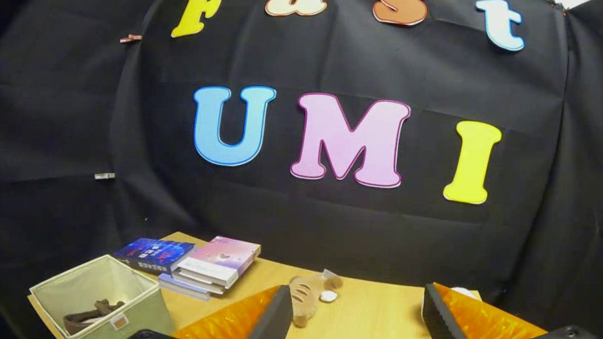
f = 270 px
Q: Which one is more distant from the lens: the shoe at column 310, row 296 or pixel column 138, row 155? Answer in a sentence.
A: Of the shoe at column 310, row 296 and pixel column 138, row 155, the one with the larger depth is pixel column 138, row 155.
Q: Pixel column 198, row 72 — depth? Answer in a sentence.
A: Along the camera's viewing axis, pixel column 198, row 72 is 100.5 centimeters out.
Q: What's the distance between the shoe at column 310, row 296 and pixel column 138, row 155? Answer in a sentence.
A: The distance from the shoe at column 310, row 296 to pixel column 138, row 155 is 106.2 centimeters.
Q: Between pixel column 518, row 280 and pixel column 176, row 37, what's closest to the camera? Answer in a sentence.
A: Looking at pixel column 518, row 280 and pixel column 176, row 37, what sits nearer the lens is pixel column 518, row 280.
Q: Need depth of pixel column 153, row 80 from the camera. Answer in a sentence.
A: As far as I can tell, pixel column 153, row 80 is 107.6 centimeters from the camera.
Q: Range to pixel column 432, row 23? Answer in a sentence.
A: The range from the camera to pixel column 432, row 23 is 75.9 centimeters.
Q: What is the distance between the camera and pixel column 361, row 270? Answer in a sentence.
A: Along the camera's viewing axis, pixel column 361, row 270 is 91.9 centimeters out.
